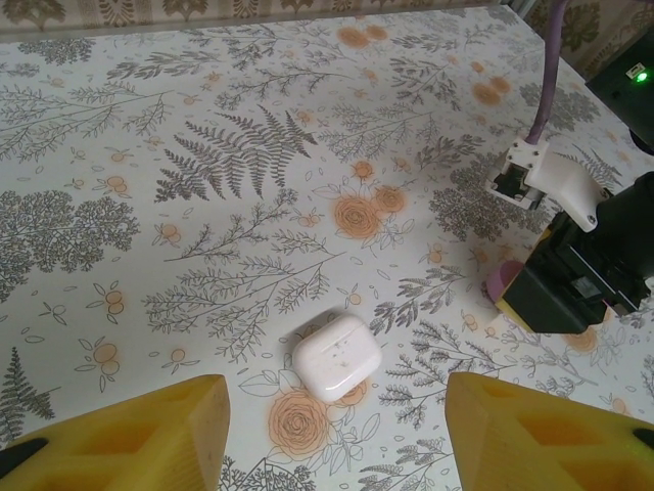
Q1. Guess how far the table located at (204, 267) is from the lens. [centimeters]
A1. The depth is 29.0 centimeters.

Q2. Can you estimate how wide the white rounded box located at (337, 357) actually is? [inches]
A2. My estimate is 2.2 inches.

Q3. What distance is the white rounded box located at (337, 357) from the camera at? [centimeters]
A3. Roughly 26.1 centimeters.

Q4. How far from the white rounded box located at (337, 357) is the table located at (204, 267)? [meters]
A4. ~0.116 meters

